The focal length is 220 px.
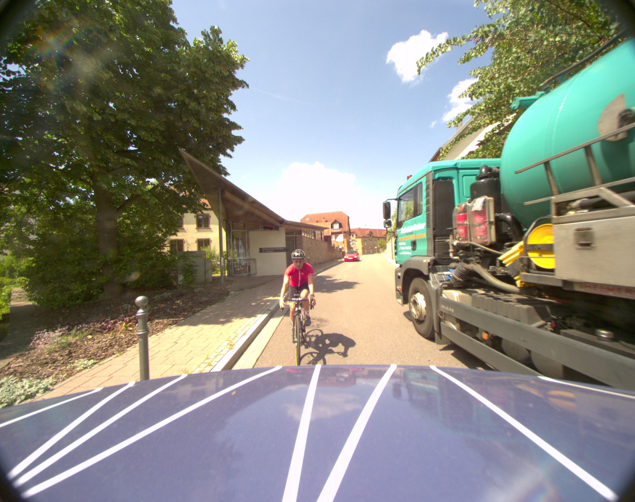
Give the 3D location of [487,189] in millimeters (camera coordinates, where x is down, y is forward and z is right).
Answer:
(-867, 3013, 2278)

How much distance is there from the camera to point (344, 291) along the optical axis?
8.96 metres

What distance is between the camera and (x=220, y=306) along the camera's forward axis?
638cm

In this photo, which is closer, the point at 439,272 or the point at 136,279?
the point at 439,272

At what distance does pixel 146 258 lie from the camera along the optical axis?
827 centimetres

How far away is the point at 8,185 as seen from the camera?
7914mm

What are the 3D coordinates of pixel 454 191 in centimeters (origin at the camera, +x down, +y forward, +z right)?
(-83, 301, 183)

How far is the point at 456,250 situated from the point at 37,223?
643 inches

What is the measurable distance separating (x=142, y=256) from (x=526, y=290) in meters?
9.96

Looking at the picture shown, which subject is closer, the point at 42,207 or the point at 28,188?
the point at 28,188

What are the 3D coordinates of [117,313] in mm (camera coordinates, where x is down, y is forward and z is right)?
(1662, 6139, -5536)

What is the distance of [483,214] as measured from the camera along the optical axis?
2.63 meters

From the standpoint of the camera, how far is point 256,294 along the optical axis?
8.49 m

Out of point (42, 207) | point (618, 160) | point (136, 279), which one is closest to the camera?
point (618, 160)

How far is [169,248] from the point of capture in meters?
11.5

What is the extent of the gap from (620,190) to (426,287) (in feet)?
9.13

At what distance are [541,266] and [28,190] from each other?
14575 millimetres

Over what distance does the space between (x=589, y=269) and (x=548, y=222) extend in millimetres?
856

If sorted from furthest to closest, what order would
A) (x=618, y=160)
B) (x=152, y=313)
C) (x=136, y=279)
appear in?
(x=136, y=279)
(x=152, y=313)
(x=618, y=160)

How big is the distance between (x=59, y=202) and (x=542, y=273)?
16.7 m

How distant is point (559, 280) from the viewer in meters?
1.71

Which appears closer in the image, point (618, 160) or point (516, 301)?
point (618, 160)

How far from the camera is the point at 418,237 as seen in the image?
3.80m
